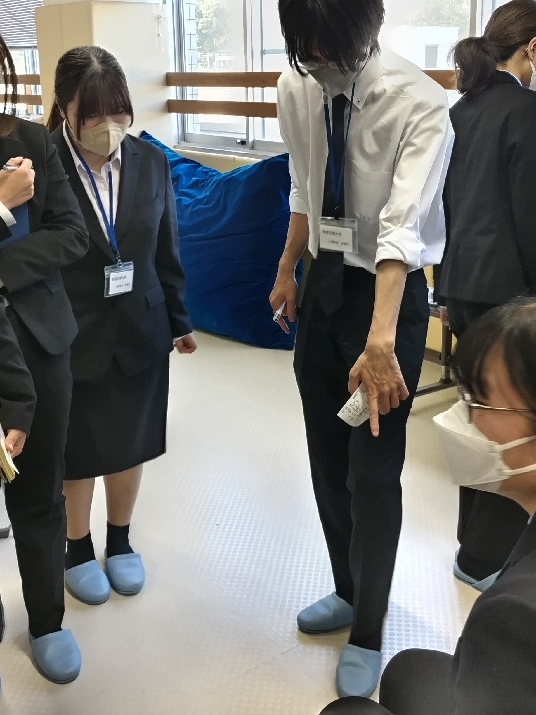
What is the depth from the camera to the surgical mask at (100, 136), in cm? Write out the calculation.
Opposite edges: (76, 137), (124, 137)
Actual span parallel to the image plane ≈ 11.4 cm
Span in the image = 124 − 76 = 48 px
Focal length ≈ 880 px
Depth = focal length × actual span ÷ span in the image = 880 × 11.4 ÷ 48 = 209.0 cm
